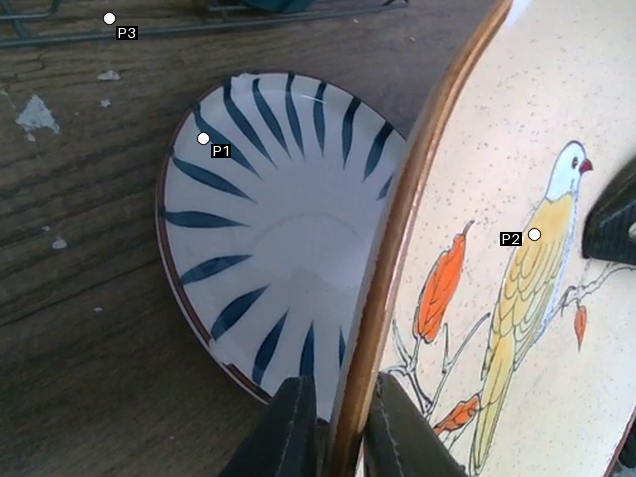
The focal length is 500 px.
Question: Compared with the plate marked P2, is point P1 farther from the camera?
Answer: Yes.

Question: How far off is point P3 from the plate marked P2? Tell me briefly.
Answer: Around 23.2cm, point to point.

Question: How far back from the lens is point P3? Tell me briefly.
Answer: Looks like 25.2cm.

